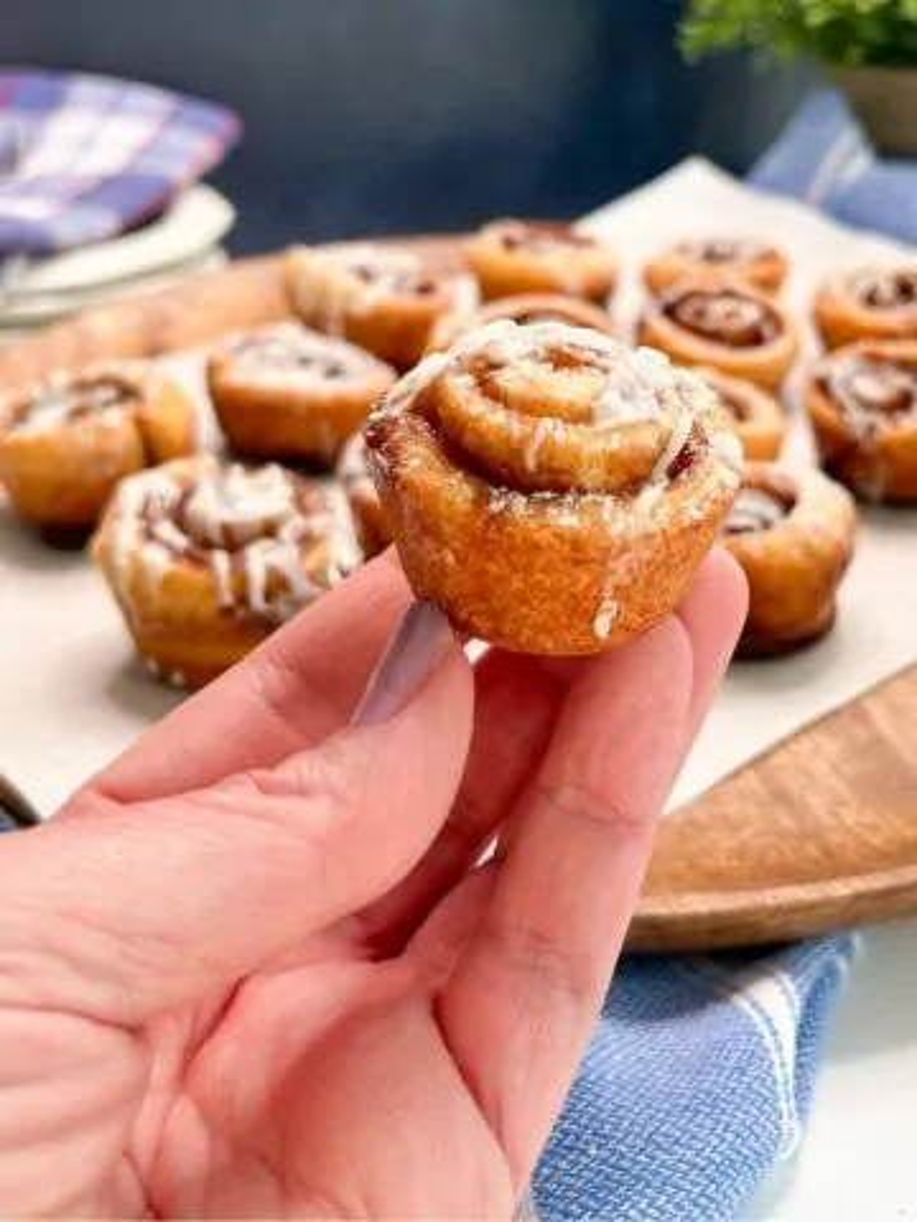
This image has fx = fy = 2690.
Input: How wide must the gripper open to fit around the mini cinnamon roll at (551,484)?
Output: My estimate is 4.5 centimetres.
